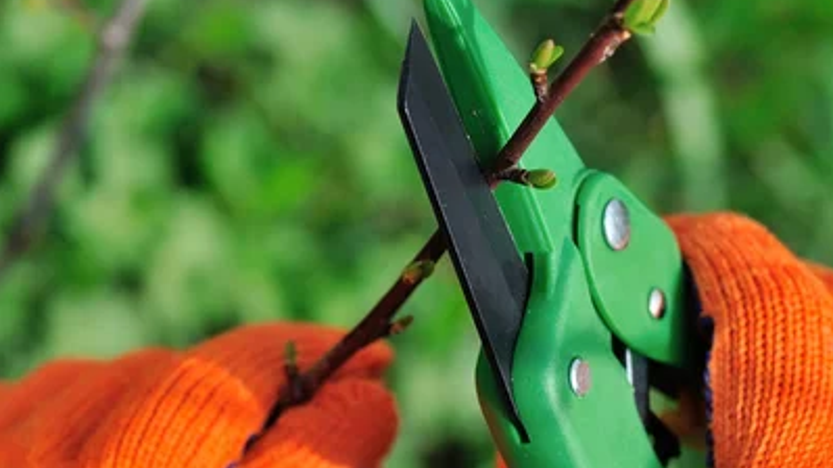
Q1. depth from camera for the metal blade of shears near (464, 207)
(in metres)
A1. Depth: 0.327 m.

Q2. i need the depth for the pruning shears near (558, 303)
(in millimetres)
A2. Maybe 344 mm.

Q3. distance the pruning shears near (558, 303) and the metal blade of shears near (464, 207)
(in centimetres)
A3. About 2.9 cm, straight-line.

